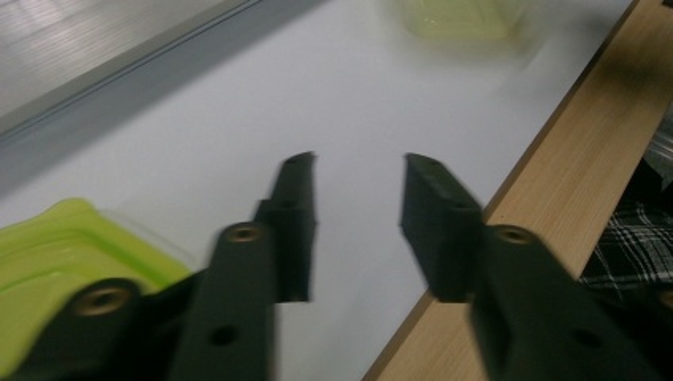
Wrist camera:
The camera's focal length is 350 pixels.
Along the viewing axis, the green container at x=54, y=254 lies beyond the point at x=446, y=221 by 9.2 centimetres.
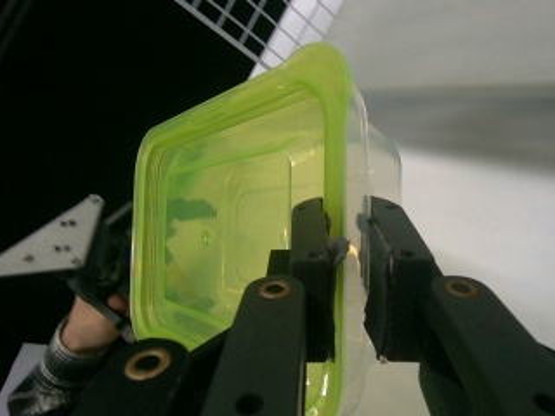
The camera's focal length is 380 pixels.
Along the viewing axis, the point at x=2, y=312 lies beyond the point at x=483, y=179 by 95.3 centimetres.
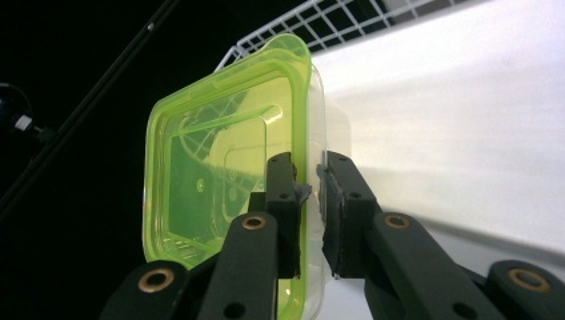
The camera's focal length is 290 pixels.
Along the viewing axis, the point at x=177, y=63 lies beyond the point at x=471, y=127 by 99.9 centimetres.
